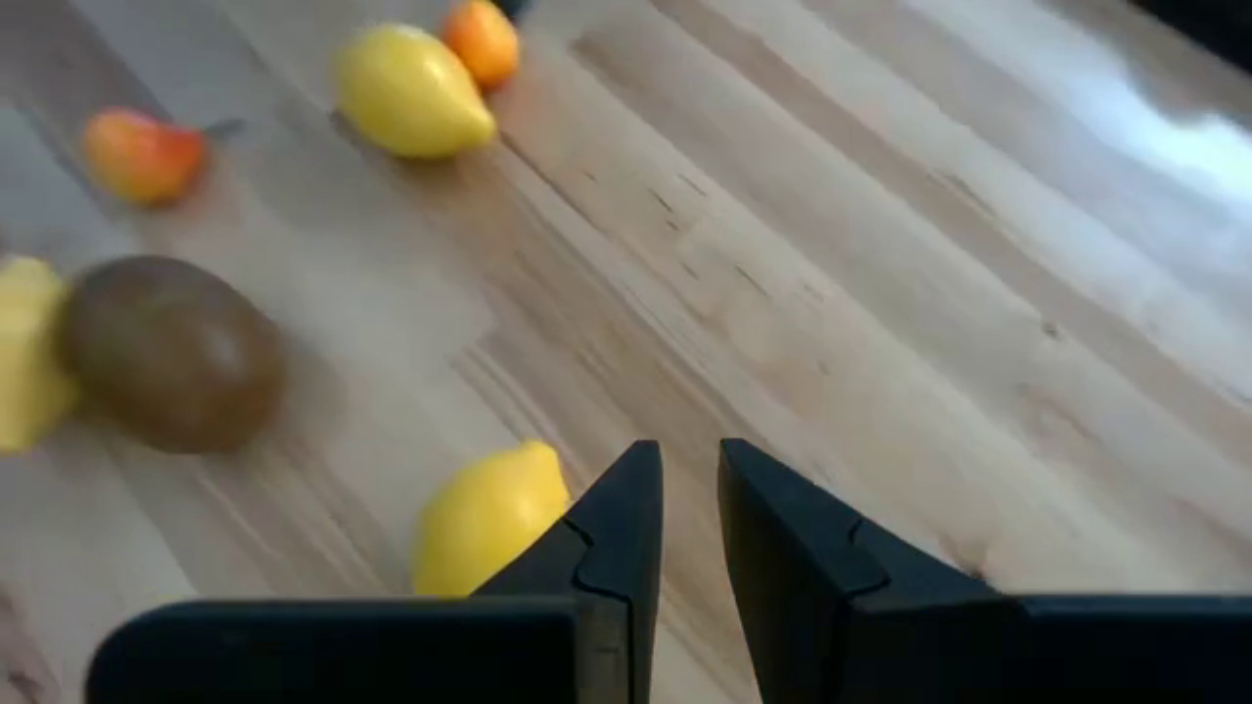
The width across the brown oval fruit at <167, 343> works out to 7 cm.
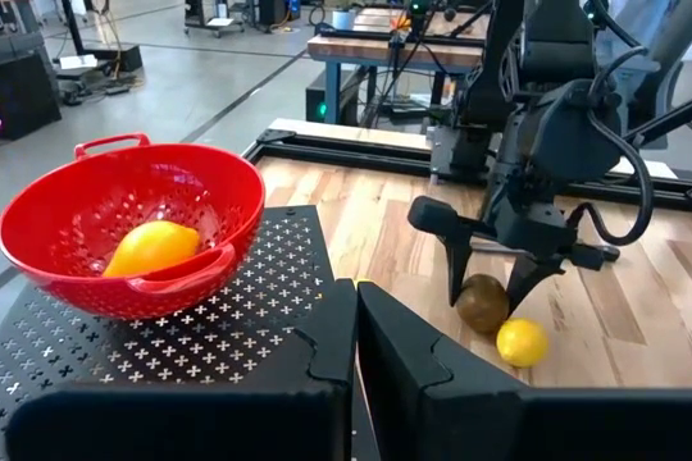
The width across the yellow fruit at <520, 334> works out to 5 cm.
